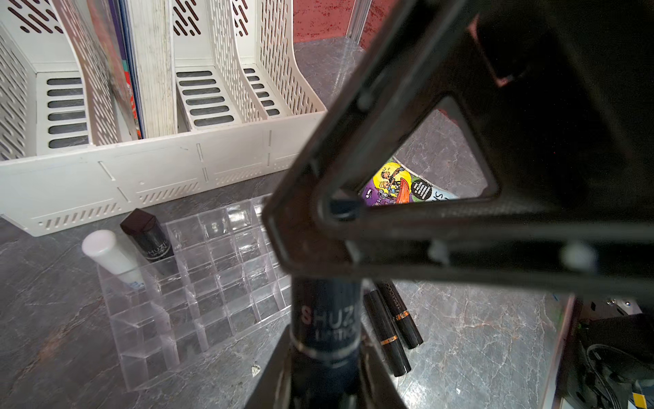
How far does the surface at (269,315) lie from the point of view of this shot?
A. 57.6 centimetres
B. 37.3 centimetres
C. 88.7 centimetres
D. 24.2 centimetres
D. 24.2 centimetres

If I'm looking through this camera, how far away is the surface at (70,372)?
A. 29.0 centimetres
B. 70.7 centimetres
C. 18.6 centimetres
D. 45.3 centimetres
C. 18.6 centimetres

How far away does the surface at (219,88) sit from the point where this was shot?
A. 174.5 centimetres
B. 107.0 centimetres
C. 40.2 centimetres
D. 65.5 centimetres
C. 40.2 centimetres

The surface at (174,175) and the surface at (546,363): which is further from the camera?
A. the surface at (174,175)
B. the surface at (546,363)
B. the surface at (546,363)

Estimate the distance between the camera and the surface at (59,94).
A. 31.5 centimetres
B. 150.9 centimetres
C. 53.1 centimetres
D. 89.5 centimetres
A. 31.5 centimetres

